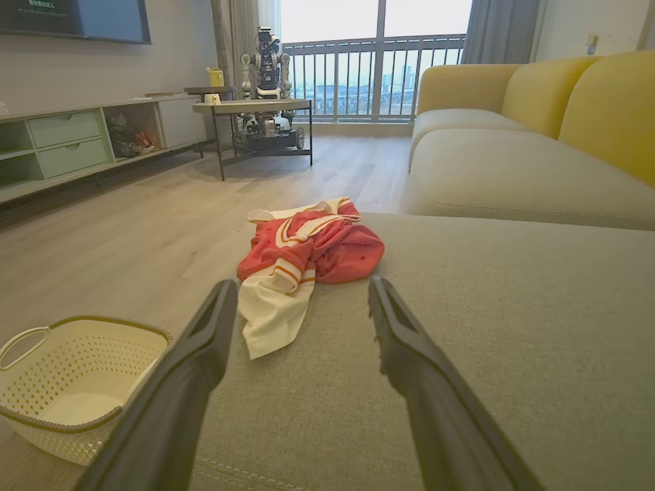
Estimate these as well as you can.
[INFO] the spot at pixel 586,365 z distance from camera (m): 0.27
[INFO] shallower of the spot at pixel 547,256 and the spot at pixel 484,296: spot at pixel 484,296
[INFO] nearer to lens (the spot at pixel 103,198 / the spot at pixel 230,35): spot at pixel 103,198
